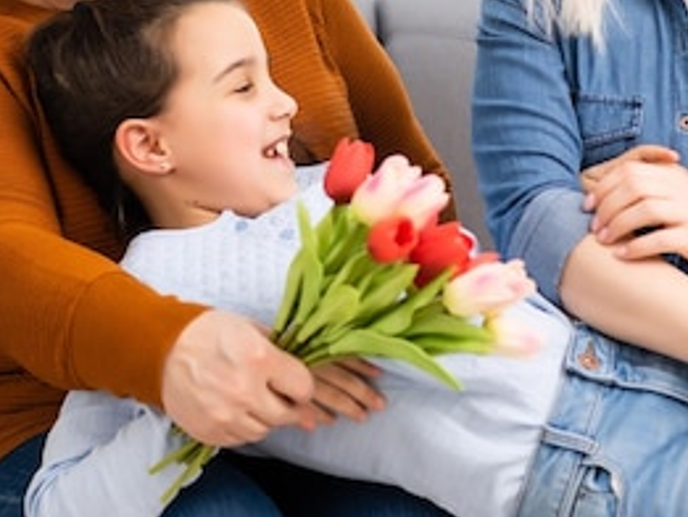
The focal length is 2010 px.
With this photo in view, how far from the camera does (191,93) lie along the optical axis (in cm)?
195

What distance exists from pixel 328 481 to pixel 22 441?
313 mm

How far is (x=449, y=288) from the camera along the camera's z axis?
62.5 inches

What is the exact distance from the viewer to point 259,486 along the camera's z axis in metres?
1.90

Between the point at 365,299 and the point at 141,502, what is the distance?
0.30 meters

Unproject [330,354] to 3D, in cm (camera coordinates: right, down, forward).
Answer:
(-1, 8, 169)

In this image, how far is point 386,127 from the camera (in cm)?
222

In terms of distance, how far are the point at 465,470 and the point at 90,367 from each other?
34cm

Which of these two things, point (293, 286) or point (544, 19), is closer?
point (293, 286)

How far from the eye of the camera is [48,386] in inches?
80.8

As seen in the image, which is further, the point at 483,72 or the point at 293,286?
the point at 483,72

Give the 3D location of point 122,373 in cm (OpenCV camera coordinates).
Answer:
(-19, 10, 174)

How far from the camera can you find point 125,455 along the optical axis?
1796 millimetres

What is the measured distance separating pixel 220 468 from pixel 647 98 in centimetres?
57

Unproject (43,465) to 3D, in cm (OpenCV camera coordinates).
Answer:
(-28, 19, 191)

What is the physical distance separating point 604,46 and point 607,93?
0.05 metres

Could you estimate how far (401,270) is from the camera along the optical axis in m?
1.59

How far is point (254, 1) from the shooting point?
7.23 feet

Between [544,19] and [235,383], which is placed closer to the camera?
[235,383]

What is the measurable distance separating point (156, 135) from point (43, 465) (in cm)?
33

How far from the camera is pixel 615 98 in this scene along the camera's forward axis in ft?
6.66
